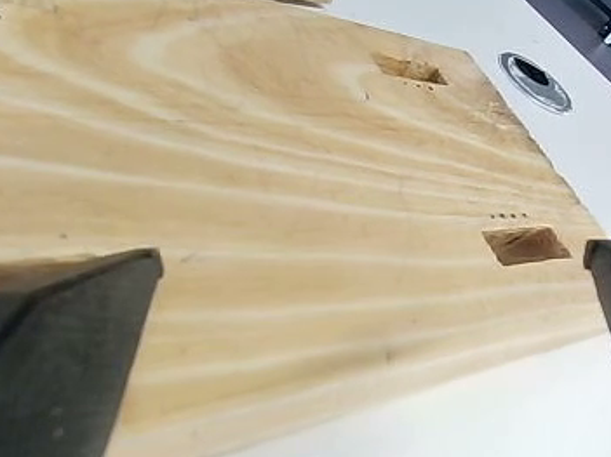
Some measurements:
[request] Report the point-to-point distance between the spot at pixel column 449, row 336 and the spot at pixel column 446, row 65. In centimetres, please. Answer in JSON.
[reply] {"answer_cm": 15}
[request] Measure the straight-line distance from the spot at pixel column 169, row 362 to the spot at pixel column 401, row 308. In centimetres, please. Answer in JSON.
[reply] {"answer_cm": 6}
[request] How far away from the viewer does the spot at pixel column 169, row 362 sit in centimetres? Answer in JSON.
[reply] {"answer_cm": 11}
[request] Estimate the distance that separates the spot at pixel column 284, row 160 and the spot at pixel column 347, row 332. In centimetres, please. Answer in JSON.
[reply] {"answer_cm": 5}
